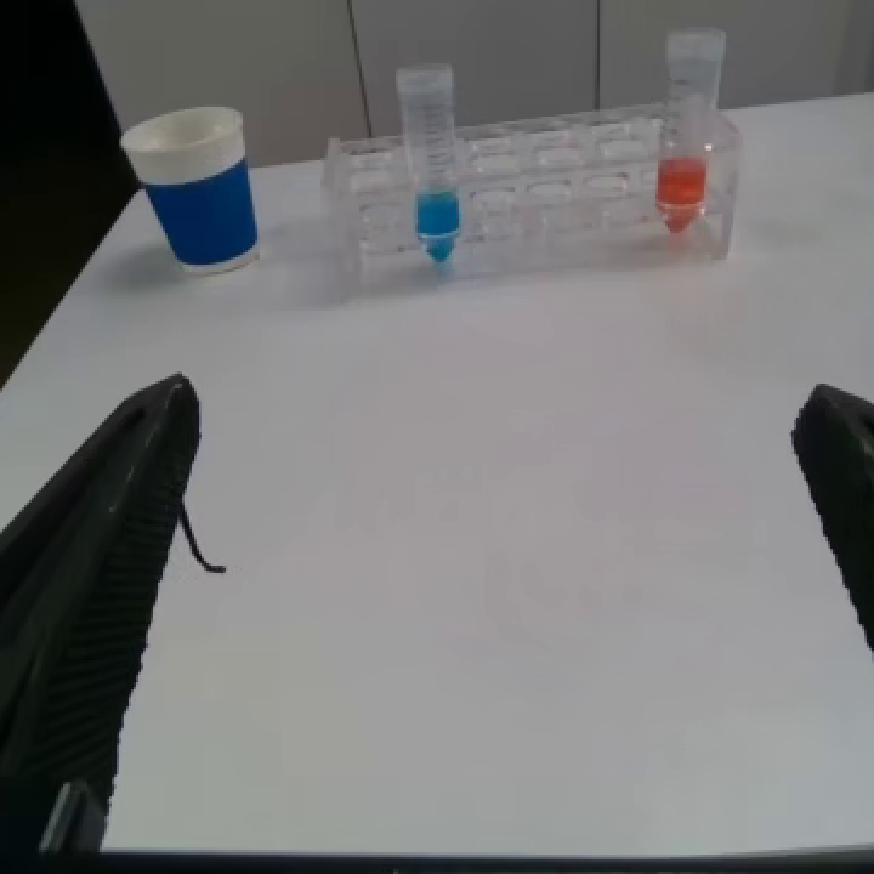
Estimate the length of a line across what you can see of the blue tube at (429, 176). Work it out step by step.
Actual size ≈ 11.0 cm
Opposite edges: (424, 66), (434, 262)
Apparent size = √((434 - 424)² + (262 - 66)²) = 196 px
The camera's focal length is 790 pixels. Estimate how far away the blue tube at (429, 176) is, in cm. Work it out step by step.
Distance = focal length × actual size / apparent size = 790 × 11.0 / 196 = 44.3 cm
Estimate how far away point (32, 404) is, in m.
0.441
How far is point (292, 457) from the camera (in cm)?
38.0
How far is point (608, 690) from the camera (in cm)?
26.9
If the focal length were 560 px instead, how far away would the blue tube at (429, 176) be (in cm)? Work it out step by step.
Distance = focal length × actual size / apparent size = 560 × 11.0 / 196 = 31.4 cm
